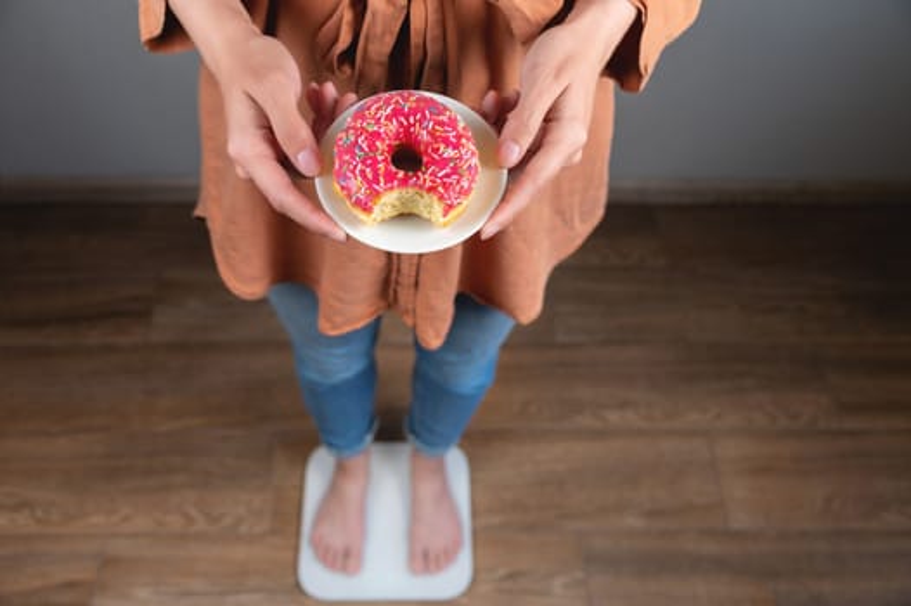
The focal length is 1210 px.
<question>Need depth of the white round plate from the camera.</question>
<answer>77.9 centimeters</answer>
<question>What is the distance between the camera and the point at (248,128)?</question>
<answer>74.9 centimeters</answer>
<question>Which is the more distant of the point at (328,392) and the point at (219,59)?</question>
<answer>the point at (328,392)</answer>
<question>camera to the point at (484,61) distance pls</question>
<answer>77.4 centimeters</answer>
